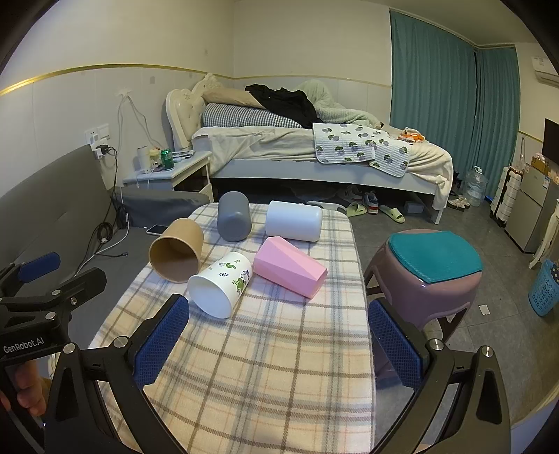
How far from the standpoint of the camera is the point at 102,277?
0.117 m

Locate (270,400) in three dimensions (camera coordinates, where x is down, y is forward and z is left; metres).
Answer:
(0.181, 0.184, 0.010)

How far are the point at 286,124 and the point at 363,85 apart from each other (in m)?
1.690

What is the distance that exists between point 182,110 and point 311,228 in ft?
4.916

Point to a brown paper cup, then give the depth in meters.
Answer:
[178, 254], 0.383 meters

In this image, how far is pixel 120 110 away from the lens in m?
0.830

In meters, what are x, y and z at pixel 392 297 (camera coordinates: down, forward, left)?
(0.147, 0.443, -0.267)

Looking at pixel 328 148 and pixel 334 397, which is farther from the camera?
pixel 328 148

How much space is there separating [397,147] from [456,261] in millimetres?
1080

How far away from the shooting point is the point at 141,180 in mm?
987

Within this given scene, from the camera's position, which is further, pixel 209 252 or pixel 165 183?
pixel 165 183

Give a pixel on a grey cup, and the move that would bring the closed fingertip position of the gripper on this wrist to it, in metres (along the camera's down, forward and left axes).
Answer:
[233, 217], offset (-0.070, 0.270, 0.088)

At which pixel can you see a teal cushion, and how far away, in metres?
(429, 272), 0.398 metres

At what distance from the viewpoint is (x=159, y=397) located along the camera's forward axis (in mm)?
169

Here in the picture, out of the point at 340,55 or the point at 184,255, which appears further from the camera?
the point at 340,55

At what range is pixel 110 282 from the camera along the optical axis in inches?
22.22

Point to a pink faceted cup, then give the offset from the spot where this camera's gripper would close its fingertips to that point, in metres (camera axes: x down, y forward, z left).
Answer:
[289,267], offset (0.008, 0.167, -0.013)

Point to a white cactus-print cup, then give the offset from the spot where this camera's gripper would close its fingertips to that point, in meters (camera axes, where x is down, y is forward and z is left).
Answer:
[221, 283], offset (0.023, 0.124, 0.072)

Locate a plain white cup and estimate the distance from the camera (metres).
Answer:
(293, 220), 0.399 metres

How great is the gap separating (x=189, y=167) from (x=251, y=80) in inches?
79.13

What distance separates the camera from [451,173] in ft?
3.846

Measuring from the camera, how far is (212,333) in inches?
10.14

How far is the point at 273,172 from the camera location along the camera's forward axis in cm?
144.3
